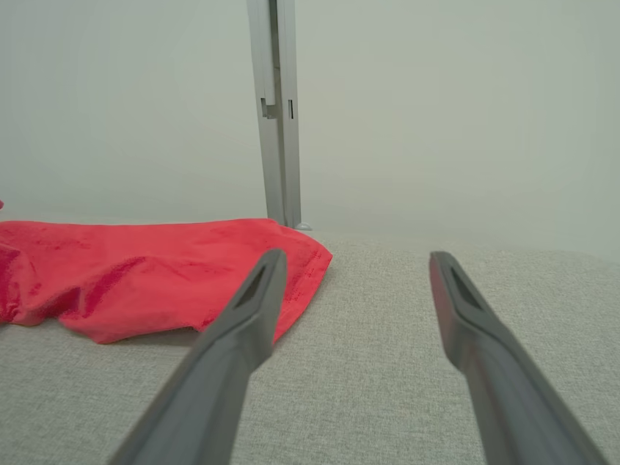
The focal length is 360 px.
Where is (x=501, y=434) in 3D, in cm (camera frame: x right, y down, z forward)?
(3.3, 3.5, 5.9)

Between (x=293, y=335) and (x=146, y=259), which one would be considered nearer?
(x=293, y=335)

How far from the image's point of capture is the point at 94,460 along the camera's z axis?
0.219m

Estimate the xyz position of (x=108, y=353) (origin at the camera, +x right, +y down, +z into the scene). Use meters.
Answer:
(-0.154, 0.093, 0.291)

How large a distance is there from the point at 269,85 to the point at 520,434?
726 millimetres

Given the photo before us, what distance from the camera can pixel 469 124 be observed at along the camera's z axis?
66.0 cm

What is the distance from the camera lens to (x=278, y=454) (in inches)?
8.51

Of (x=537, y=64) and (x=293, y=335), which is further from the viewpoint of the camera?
(x=537, y=64)

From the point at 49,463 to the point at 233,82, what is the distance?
646mm

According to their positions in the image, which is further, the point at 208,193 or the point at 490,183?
the point at 208,193

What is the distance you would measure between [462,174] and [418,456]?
0.606 metres

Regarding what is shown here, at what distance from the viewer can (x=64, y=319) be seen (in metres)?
0.312

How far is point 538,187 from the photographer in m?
0.685

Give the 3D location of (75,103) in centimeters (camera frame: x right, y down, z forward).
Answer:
(-48.6, -26.9, 78.4)

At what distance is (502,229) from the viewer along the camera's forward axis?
2.414ft

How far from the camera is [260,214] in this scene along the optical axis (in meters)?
0.823

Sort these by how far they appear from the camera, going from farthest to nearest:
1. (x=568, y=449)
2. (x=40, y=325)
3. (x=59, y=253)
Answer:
1. (x=59, y=253)
2. (x=40, y=325)
3. (x=568, y=449)

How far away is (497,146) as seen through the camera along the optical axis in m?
0.667

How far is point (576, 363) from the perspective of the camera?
0.263 meters

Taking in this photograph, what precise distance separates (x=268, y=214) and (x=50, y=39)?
544 millimetres

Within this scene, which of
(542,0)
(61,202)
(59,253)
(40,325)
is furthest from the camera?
(61,202)

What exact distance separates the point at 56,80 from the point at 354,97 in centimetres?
61.2

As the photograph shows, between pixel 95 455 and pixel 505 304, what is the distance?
1.108 ft
